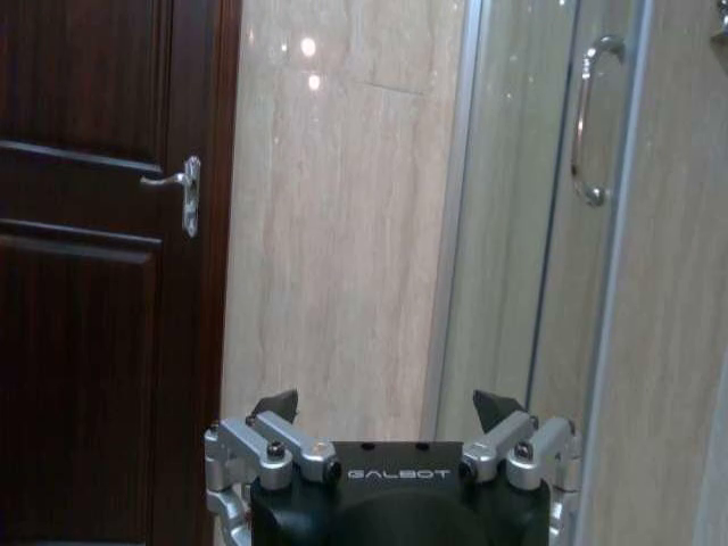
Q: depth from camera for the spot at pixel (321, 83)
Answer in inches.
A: I'd say 33.7 in.
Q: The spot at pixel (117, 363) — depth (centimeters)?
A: 95.1 cm or so.
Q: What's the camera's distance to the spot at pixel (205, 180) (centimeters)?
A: 83.4 cm from the camera.
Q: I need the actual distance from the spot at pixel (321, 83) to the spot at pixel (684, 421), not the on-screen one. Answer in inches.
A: About 49.1 in.
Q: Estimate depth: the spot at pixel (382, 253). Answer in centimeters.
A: I'd estimate 91.1 cm.
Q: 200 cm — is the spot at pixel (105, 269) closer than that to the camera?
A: Yes.
